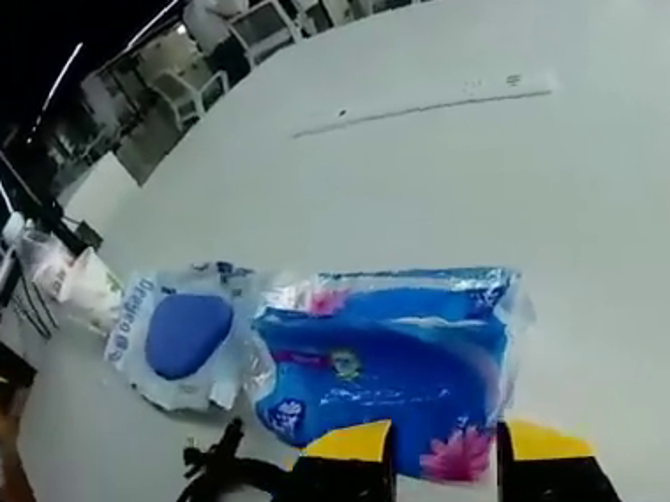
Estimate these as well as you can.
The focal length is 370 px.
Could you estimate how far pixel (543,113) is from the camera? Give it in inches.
~10.3 in
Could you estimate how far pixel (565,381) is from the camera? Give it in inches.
~5.3 in
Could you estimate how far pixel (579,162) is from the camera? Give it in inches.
~8.3 in
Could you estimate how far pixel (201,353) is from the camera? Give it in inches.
~10.0 in
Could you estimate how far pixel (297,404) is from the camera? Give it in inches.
~7.0 in
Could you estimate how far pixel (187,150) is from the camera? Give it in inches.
~27.0 in
